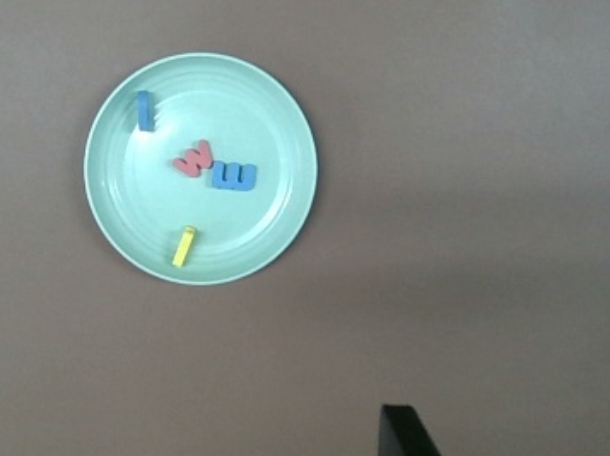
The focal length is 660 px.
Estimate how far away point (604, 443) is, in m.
0.619
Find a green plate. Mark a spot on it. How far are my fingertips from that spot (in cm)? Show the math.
Where the fingertips would meet: pixel (185, 436), depth ≈ 16.4 cm
Green plate: pixel (212, 98), depth ≈ 58.1 cm
Forward = object depth - fingertip depth = 58.1 - 16.4 = 41.7 cm
Right of the fingertips ≈ -0.3 cm
Down from the fingertips ≈ -14.0 cm
Straight-line distance = √(forward² + right² + down²) = √(41.7² + (-0.3)² + (-14.0)²) = 44.0 cm
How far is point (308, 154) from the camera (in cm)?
57.3
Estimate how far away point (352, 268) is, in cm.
60.3
